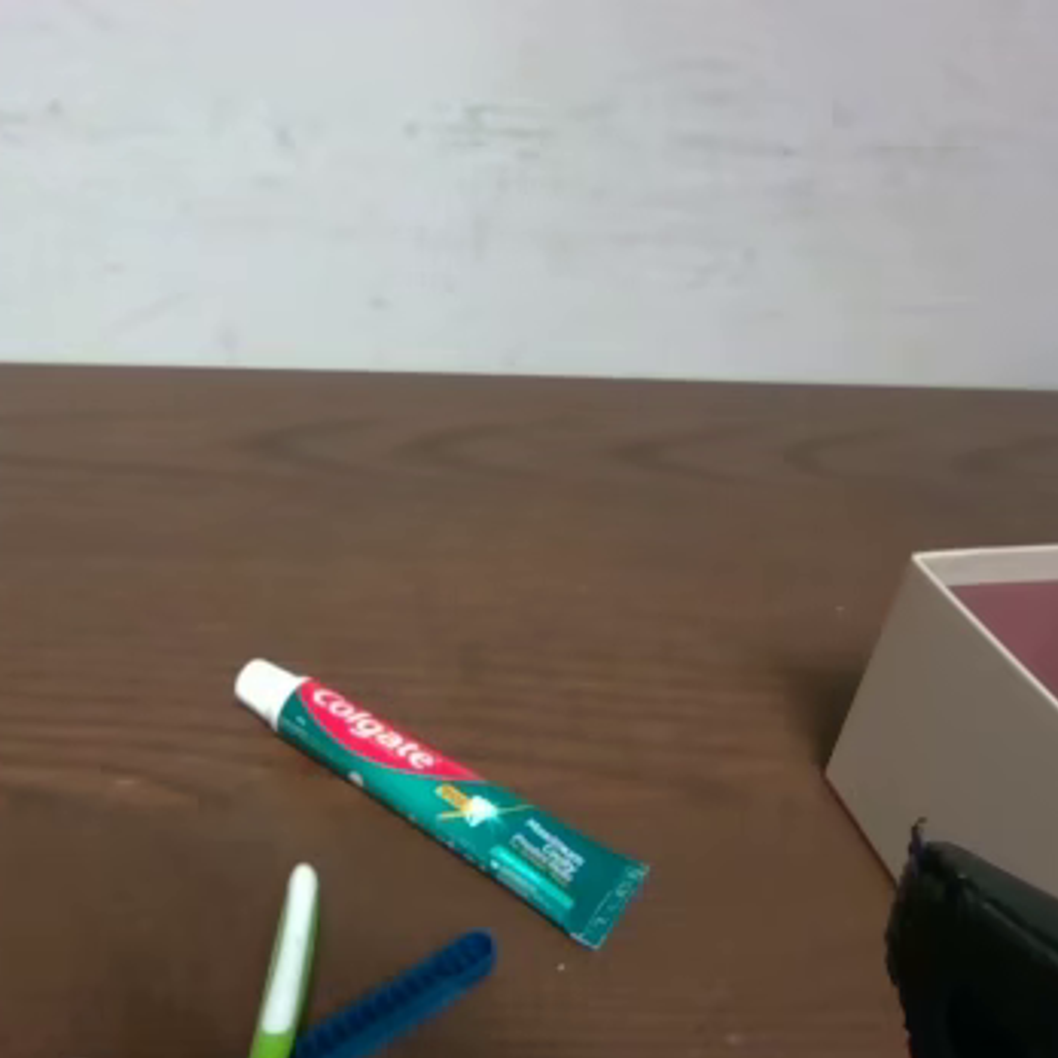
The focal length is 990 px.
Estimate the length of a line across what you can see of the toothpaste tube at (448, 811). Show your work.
Physical size: about 14.2 cm
Opposite edges: (236, 692), (619, 907)
Size in pixels = sqrt((619 - 236)^2 + (907 - 692)^2) = 439 px
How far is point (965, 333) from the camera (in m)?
0.614
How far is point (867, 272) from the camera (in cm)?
58.9
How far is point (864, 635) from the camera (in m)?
0.404
